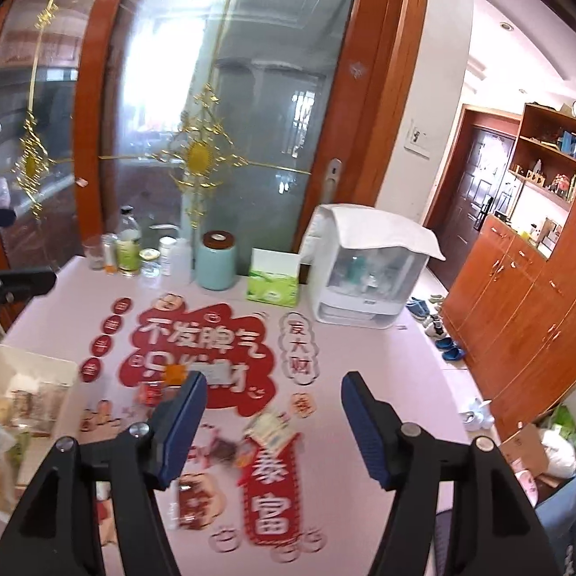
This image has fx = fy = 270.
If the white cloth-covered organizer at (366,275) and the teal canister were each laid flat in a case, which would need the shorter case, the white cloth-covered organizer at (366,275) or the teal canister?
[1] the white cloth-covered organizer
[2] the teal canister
2
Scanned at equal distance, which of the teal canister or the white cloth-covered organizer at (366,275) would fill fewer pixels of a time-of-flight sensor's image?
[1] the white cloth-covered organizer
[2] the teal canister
2
